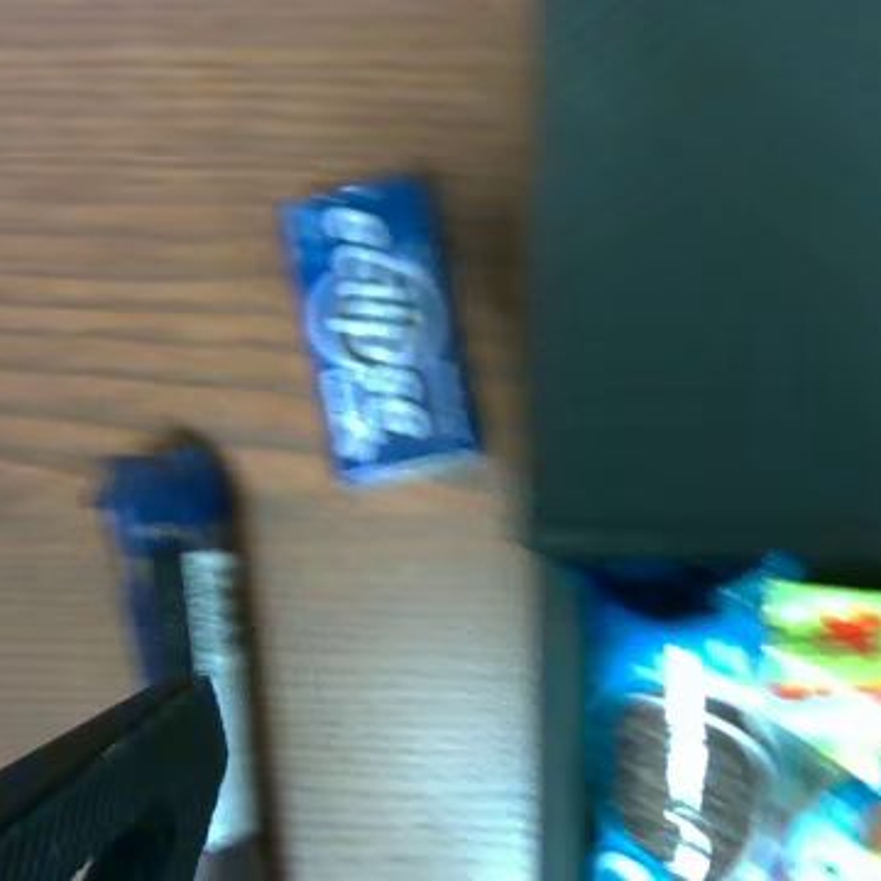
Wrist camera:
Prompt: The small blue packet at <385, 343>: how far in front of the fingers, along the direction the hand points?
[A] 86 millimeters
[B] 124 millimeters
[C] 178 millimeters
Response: B

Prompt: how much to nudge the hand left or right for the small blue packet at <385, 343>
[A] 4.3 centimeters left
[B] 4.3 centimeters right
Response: A

